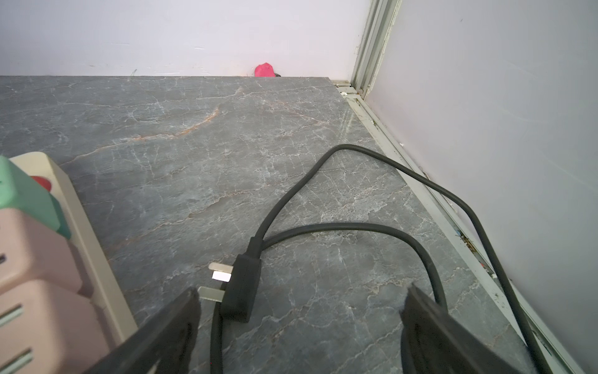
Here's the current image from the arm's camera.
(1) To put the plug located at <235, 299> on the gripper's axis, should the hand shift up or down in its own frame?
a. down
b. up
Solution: a
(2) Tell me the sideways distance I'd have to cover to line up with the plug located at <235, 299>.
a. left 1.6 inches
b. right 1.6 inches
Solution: a
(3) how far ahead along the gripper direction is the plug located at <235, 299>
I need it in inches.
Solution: 0.9 inches
